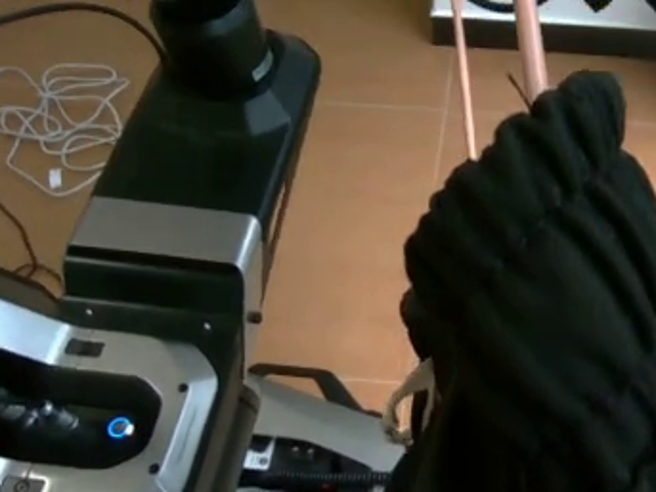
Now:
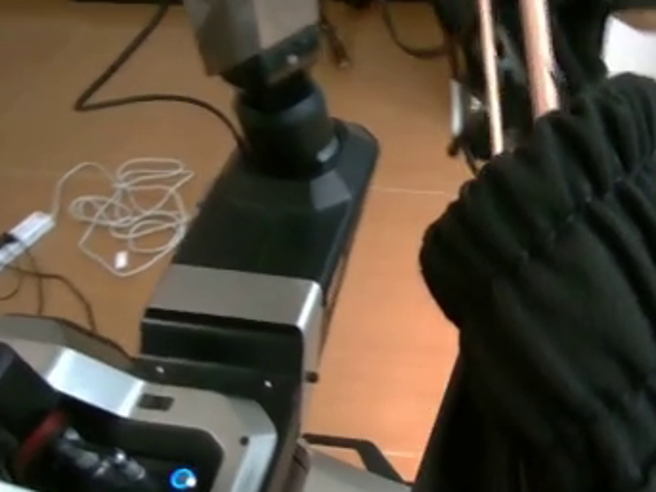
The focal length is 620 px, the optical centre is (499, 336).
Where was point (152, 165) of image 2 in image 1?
[80, 72]
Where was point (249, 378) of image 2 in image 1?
[186, 320]
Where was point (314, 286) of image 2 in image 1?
[253, 221]
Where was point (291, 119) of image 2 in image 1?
[218, 32]
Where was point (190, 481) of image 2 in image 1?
[128, 430]
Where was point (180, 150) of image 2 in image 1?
[109, 56]
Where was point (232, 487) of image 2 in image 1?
[172, 435]
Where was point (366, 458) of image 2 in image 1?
[324, 387]
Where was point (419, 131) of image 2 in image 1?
[374, 37]
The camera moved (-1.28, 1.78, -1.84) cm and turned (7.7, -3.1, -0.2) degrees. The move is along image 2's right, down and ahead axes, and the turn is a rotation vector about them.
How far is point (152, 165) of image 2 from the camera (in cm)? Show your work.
In image 1: (80, 72)
Lens distortion: small
Corrected for the turn = (80, 72) rotated by (-7.7, 3.1, 0.2) degrees = (145, 171)
Parallax in x = 145 − 152 = -7 px, too small to triangulate
Depth ≈ 187.8 cm
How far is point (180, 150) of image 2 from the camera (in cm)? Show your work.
In image 1: (109, 56)
Lens distortion: small
Corrected for the turn = (109, 56) rotated by (-7.7, 3.1, 0.2) degrees = (172, 157)
Parallax in x = 172 − 180 = -8 px, too small to triangulate
Depth ≈ 192.0 cm
